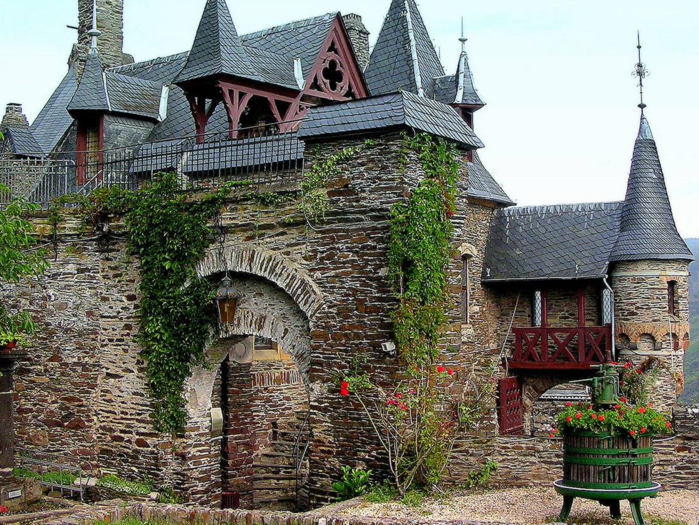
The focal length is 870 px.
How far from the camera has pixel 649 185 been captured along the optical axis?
1736 centimetres

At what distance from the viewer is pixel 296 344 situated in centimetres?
1114

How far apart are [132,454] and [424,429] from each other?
15.8ft

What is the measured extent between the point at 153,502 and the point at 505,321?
8.56m

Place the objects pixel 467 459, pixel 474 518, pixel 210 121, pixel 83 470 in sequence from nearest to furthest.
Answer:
1. pixel 474 518
2. pixel 467 459
3. pixel 83 470
4. pixel 210 121

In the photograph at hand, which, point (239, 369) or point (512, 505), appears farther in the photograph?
point (239, 369)

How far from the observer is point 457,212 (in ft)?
35.7

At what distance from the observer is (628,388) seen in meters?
16.0

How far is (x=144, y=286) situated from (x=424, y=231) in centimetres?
451

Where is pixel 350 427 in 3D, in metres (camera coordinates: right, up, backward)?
(0.01, -1.96, -10.37)

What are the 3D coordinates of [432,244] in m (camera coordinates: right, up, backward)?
(0.97, 0.22, -10.16)

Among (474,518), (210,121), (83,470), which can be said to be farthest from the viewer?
(210,121)

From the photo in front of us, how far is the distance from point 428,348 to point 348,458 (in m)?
1.62

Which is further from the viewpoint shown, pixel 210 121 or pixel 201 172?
pixel 210 121

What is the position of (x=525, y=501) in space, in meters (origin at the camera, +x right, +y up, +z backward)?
(2.04, -2.77, -10.08)

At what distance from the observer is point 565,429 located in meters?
8.65

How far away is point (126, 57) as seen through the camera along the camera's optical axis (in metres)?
24.2

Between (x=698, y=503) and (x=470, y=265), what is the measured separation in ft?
26.6

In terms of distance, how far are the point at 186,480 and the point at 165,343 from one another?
196 cm

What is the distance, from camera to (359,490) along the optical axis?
10.1 metres

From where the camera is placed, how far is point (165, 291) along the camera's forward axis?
12169 millimetres

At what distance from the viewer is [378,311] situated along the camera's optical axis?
10.2m

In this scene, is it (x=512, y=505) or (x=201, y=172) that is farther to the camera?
(x=201, y=172)
